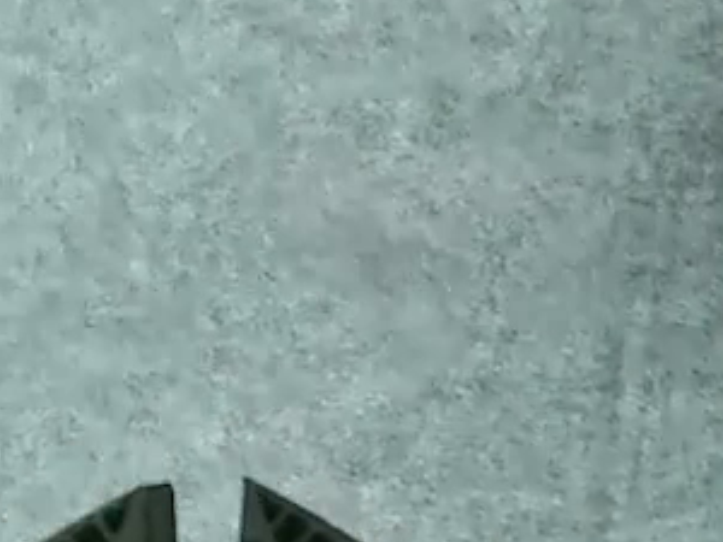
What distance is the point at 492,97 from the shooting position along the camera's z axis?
30.4cm

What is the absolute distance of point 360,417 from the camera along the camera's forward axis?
301 mm

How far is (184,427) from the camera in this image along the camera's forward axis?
31.2 cm

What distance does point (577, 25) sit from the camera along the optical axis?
0.303m

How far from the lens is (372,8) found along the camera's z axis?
0.316 m

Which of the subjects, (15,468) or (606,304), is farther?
(15,468)

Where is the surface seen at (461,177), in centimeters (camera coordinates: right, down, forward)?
(2.7, -2.5, 30.3)

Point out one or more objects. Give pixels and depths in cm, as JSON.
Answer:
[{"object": "gray mat", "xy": [191, 114], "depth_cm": 32.4}]

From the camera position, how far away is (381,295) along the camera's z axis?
304 millimetres

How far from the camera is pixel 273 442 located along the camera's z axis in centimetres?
30.6

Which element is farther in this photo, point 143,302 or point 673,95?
point 143,302

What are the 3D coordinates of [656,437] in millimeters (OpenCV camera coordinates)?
(74, 42, 285)

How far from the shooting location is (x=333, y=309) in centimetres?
30.7

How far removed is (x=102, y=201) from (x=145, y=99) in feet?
0.109

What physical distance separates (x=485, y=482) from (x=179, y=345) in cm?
9.6

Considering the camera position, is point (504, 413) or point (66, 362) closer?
point (504, 413)

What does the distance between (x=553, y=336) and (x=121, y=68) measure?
15.2cm

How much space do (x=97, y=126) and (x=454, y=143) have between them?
10.9 centimetres
